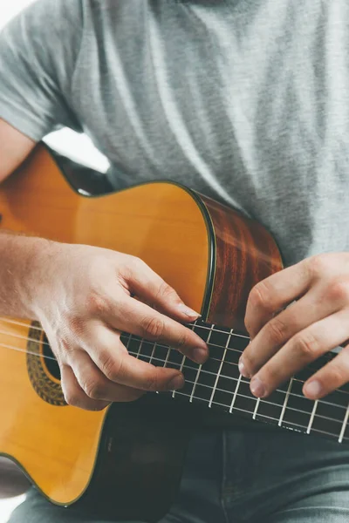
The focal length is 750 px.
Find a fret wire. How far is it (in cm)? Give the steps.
Position in the image: (200, 366)
Endpoints: (190, 402), (213, 323)
Apparent span = √((213 - 190)² + (402 - 323)²) = 82 px
True span ≈ 5.7 cm
Depth = focal length · true span / apparent span = 750 · 5.7 / 82 = 52.1 cm
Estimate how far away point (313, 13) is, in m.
0.620
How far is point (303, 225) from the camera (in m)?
0.619
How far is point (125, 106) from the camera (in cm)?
69.6
